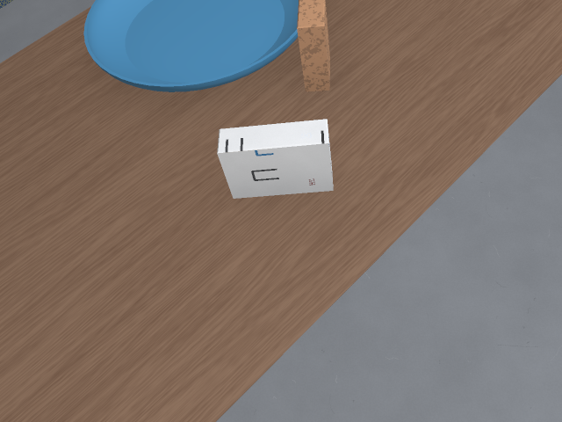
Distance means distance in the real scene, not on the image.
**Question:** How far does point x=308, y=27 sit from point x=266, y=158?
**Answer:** 10.3 centimeters

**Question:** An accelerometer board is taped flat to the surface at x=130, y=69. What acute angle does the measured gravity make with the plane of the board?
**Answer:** 65°

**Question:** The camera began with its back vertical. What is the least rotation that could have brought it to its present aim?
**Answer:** 55°

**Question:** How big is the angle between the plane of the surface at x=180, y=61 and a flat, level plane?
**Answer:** 0°

